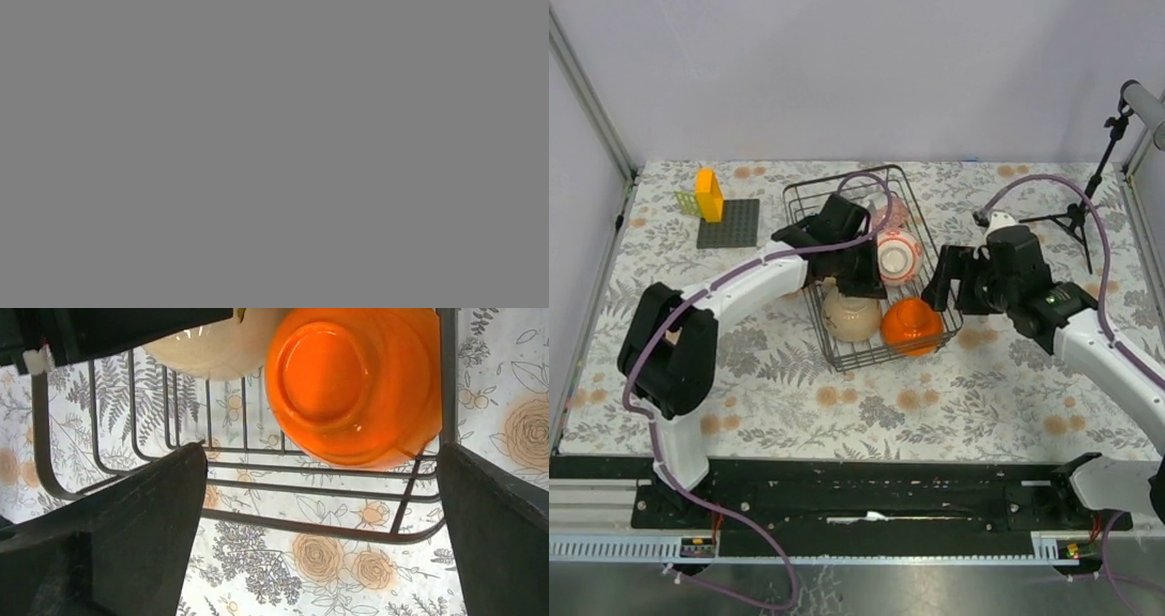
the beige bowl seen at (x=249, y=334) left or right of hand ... Left.
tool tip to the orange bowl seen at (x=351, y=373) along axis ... 7.5 cm.
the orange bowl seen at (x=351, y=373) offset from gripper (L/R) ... Right by 1.5 cm.
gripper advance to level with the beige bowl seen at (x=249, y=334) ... 12.3 cm.
